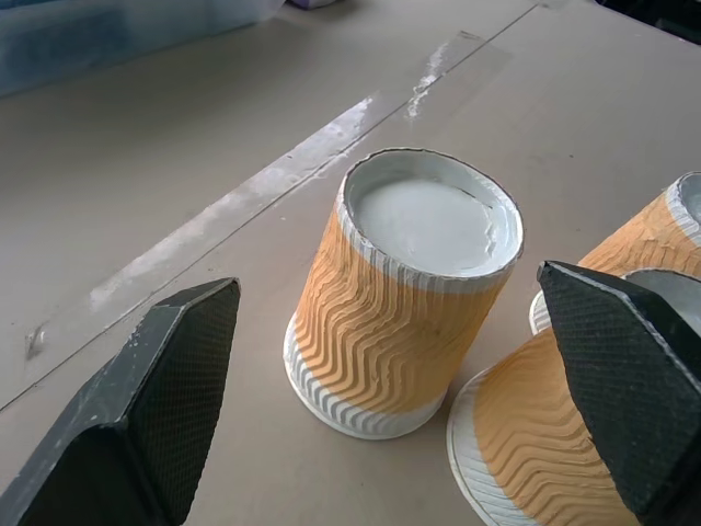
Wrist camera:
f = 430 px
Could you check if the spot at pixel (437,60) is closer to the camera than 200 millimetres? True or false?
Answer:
False.
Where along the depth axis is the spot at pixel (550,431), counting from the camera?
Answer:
123 millimetres.
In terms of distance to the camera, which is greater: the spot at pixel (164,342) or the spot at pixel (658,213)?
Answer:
The spot at pixel (658,213).
